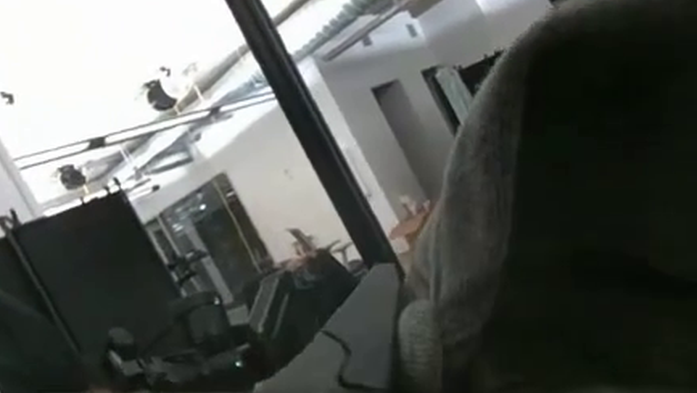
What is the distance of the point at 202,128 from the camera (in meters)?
4.80

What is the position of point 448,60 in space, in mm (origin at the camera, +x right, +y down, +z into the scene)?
(945, -1283, 4916)

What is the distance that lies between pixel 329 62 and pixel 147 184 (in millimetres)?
2032

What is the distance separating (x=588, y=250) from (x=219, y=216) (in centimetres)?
484.3

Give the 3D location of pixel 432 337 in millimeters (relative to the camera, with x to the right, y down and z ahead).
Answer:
(13, 22, 83)

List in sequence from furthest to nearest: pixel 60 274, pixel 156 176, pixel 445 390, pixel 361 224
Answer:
pixel 156 176 > pixel 60 274 > pixel 361 224 > pixel 445 390

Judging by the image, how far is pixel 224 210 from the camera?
4.78 m

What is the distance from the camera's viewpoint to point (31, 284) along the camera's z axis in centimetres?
194.8

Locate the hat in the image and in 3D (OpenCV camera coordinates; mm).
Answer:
(655, 181), at (54, -3, 89)

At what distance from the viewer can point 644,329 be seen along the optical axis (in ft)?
0.29

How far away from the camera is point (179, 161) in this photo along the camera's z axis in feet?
15.71

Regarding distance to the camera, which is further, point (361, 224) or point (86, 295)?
point (86, 295)

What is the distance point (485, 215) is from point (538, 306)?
0.02m

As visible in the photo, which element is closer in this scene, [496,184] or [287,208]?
[496,184]

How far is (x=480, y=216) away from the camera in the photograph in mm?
89

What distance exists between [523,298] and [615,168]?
27mm

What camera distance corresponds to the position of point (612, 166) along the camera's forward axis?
8.8 centimetres

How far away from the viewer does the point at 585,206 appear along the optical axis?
0.09 m
